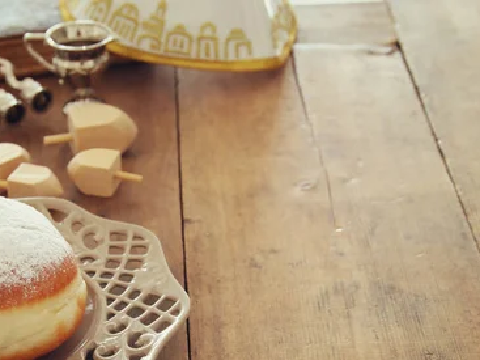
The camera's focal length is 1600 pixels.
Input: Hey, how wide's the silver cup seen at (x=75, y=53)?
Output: 4.1 cm
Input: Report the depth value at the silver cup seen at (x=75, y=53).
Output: 79.1 cm
